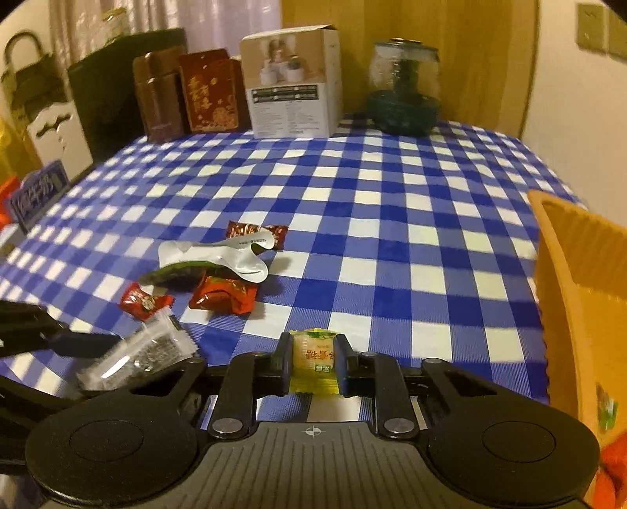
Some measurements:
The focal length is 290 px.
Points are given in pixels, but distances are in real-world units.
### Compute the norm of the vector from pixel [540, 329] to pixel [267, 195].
The distance is about 29.5 cm.

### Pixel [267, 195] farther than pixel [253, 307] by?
12.1 cm more distance.

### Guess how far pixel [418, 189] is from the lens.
Roughly 31.0 cm from the viewpoint.

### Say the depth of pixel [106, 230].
Depth: 29.1 cm.

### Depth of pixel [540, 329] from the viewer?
Roughly 16.8 cm.

